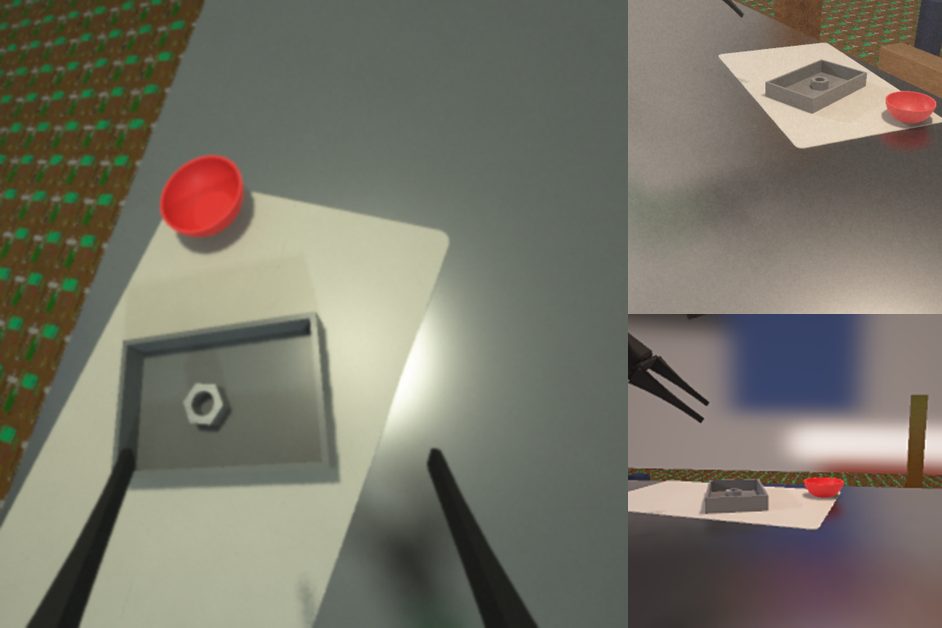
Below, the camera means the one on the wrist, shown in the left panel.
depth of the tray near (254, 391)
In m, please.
The tray near (254, 391) has a depth from the camera of 0.334 m.
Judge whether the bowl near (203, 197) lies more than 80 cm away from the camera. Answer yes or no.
No.
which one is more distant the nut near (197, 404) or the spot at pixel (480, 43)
Given the nut near (197, 404) and the spot at pixel (480, 43), the farther one from the lens is the spot at pixel (480, 43).
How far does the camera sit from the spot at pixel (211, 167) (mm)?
The camera sees the spot at pixel (211, 167) at a depth of 401 mm.
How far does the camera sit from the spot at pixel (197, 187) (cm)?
The spot at pixel (197, 187) lies at roughly 41.1 cm from the camera.
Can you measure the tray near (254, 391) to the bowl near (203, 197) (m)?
Going straight from the tray near (254, 391) to the bowl near (203, 197) covers 0.218 m.
